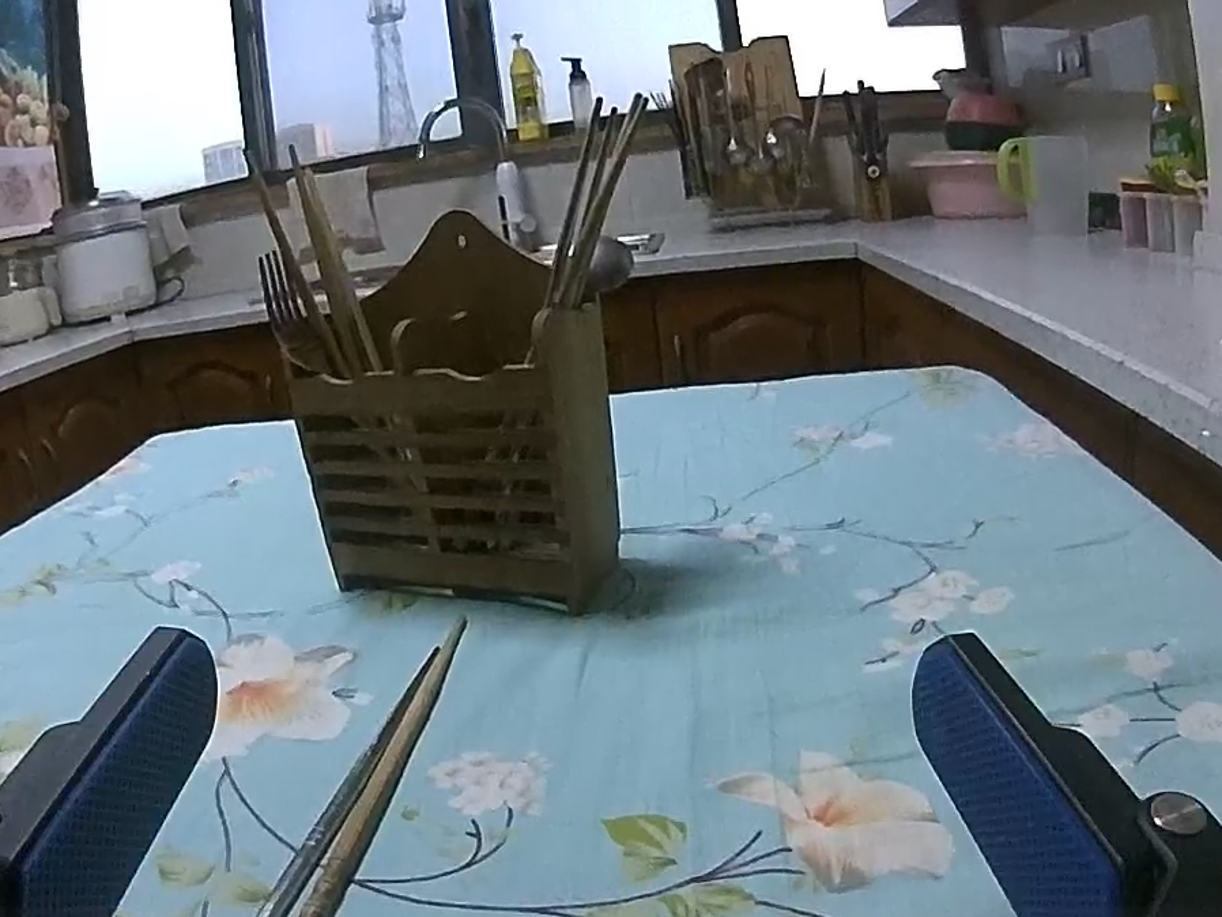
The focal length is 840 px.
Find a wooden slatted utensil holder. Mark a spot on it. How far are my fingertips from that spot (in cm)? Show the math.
Where the fingertips would meet: pixel (566, 624), depth ~ 12.9 cm
Wooden slatted utensil holder: pixel (461, 468), depth ~ 38.2 cm
Forward = object depth - fingertip depth = 38.2 - 12.9 = 25.3 cm
Right of the fingertips ~ -4.6 cm
Down from the fingertips ~ -0.2 cm
Straight-line distance = sqrt(forward**2 + right**2 + down**2) = sqrt(25.3**2 + (-4.6)**2 + (-0.2)**2) = 25.7 cm
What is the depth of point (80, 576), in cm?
46.8
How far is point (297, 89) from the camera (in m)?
2.157
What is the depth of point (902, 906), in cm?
18.0
